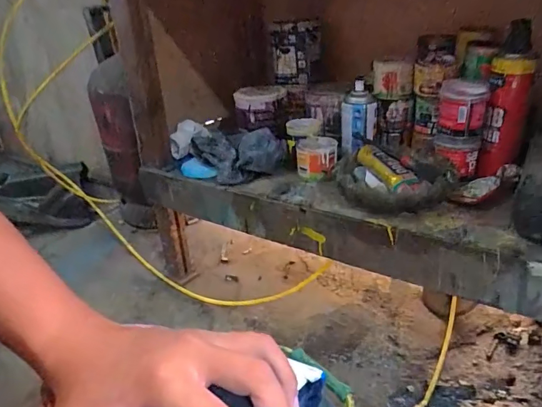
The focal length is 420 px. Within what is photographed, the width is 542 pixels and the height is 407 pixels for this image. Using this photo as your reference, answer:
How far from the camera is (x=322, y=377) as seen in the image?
29.4 cm

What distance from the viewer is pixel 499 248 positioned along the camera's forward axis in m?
0.497

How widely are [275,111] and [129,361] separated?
2.015 feet

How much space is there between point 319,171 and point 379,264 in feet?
0.659

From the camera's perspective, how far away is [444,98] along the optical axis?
2.102ft

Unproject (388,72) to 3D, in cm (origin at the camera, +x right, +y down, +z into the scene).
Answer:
(20.6, -22.9, 71.8)

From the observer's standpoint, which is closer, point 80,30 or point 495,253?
point 495,253

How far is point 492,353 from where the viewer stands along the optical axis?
733mm

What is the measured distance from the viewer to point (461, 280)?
535 millimetres

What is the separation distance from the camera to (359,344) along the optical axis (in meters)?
0.763

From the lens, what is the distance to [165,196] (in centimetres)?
83.3

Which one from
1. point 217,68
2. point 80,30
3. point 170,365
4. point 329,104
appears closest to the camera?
point 170,365

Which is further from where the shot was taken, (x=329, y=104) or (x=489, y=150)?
(x=329, y=104)

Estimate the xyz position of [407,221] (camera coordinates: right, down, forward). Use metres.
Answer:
(0.190, 0.026, 0.568)

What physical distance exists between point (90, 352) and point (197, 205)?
1.740 ft

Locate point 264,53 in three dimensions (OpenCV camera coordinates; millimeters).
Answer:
(-14, -316, 879)

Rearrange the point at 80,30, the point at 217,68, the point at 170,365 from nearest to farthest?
1. the point at 170,365
2. the point at 217,68
3. the point at 80,30

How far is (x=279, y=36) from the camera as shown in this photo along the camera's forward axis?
83.5 centimetres

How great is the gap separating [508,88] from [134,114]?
0.699 m

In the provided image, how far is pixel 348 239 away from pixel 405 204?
102 mm

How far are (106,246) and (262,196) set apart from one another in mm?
704

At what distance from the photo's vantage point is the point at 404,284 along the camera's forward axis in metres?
0.896

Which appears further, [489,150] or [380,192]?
[489,150]
